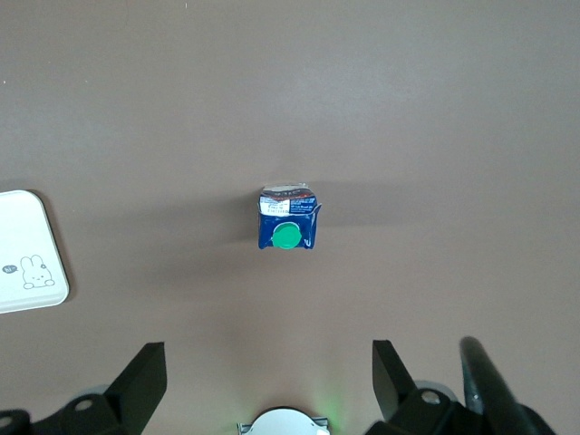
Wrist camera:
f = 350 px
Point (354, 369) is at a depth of 693 mm.
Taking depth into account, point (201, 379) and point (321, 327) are 265 mm apart.
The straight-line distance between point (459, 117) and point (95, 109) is 609 mm.
